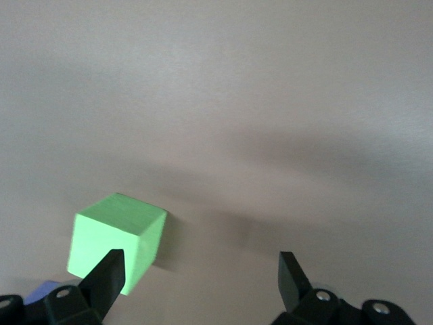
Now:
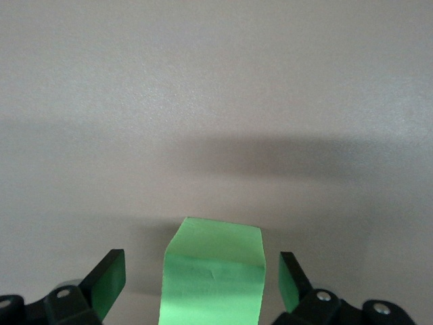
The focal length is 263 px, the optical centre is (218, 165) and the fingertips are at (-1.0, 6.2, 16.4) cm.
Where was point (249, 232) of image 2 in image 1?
[153, 213]
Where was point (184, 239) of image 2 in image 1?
[98, 207]
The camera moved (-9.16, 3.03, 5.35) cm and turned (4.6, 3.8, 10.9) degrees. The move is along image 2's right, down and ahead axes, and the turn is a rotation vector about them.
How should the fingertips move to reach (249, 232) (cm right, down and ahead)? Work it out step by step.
In image 1: (153, 213)
Lens distortion: small
With the camera's turn undone = (153, 213) rotated by (-4.6, -3.8, -10.9) degrees = (146, 250)
Disparity in x = 146 − 249 = -103 px
Pixels from centre = 146 − 218 = -72 px
Depth = (focal length × move right − pixels from centre × move ahead) ÷ disparity = (263 × (-9.16) − (-72) × 5.35) ÷ (-103) = (-2409.08 − (-385.2)) ÷ (-103) = -2023.88 ÷ (-103) = 19.6 cm
Right of the camera = (x − centre x) × depth ÷ focal length = (249 − 218) × 19.6 ÷ 263 = 2.3 cm
Down from the camera = (y − centre y) × depth ÷ focal length = (232 − 165) × 19.6 ÷ 263 = 5.0 cm
Offset = (right, down, depth) − fingertips = (2.3, 5.0, 19.6) − (-1.0, 6.2, 16.4) = (3.3, -1.2, 3.2) cm
Between the fingers? no
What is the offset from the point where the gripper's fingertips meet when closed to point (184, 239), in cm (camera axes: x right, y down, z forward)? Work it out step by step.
In image 1: (98, 207)
Lens distortion: small
With the camera's turn undone = (98, 207) rotated by (-4.6, -3.8, -10.9) degrees = (87, 256)
Disparity in x = 87 − 184 = -97 px
Pixels from centre = 87 − 218 = -131 px
Depth = (focal length × move right − pixels from centre × move ahead) ÷ disparity = (263 × (-9.16) − (-131) × 5.35) ÷ (-97) = (-2409.08 − (-700.85)) ÷ (-97) = -1708.23 ÷ (-97) = 17.6 cm
Right of the camera = (x − centre x) × depth ÷ focal length = (184 − 218) × 17.6 ÷ 263 = -2.3 cm
Down from the camera = (y − centre y) × depth ÷ focal length = (239 − 165) × 17.6 ÷ 263 = 5.0 cm
Offset = (right, down, depth) − fingertips = (-2.3, 5.0, 17.6) − (-1.0, 6.2, 16.4) = (-1.3, -1.2, 1.2) cm
Between the fingers? maybe
